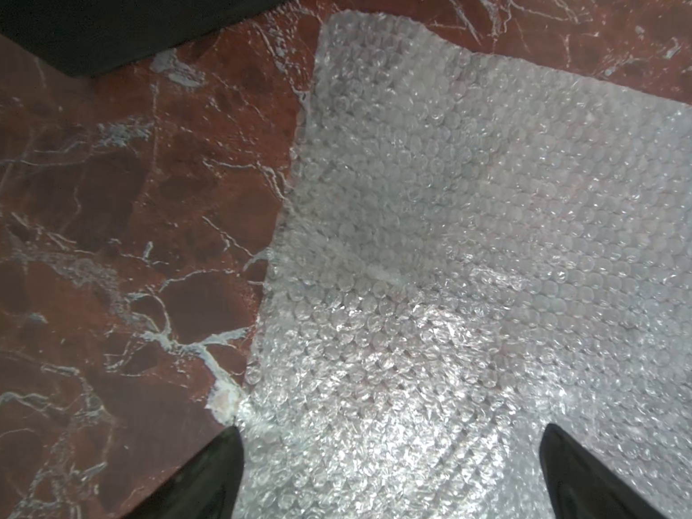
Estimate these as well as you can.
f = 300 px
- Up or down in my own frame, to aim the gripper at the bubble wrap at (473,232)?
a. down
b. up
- b.
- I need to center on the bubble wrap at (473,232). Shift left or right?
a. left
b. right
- b.
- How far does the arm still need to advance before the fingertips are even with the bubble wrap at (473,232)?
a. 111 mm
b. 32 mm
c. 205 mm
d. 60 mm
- a.
